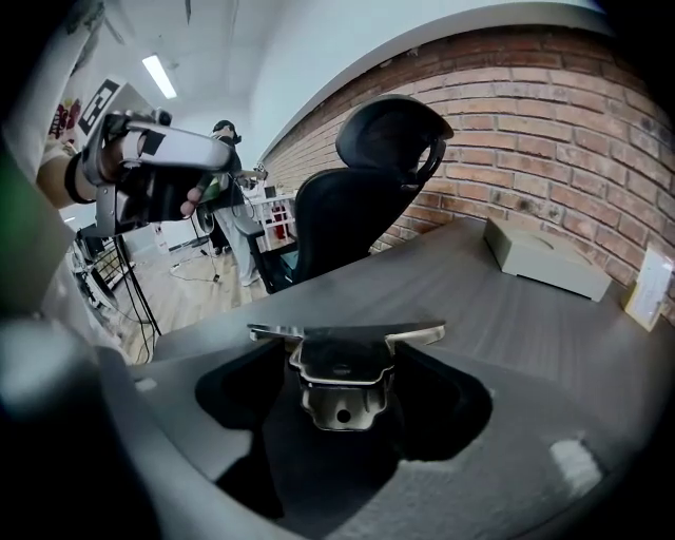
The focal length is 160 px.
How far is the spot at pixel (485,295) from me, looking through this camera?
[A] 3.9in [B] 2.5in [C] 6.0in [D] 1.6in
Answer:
C
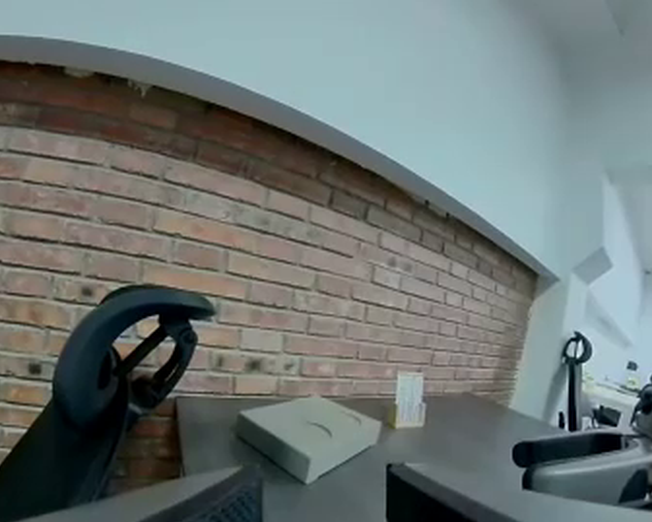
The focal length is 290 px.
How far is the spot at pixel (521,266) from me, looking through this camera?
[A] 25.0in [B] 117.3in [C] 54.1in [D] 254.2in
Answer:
C
